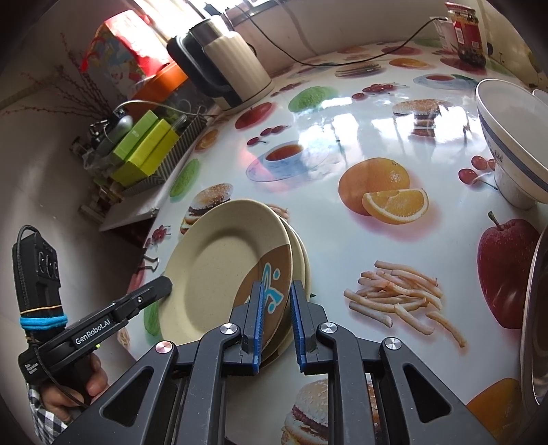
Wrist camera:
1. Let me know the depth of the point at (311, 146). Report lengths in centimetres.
22.9 centimetres
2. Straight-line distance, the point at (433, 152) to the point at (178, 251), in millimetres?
271 millimetres
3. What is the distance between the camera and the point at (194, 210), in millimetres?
292 millimetres
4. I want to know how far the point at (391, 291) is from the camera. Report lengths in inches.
4.7 inches
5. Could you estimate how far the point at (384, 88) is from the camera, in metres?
0.220 metres
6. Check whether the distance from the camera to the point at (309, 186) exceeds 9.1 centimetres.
yes
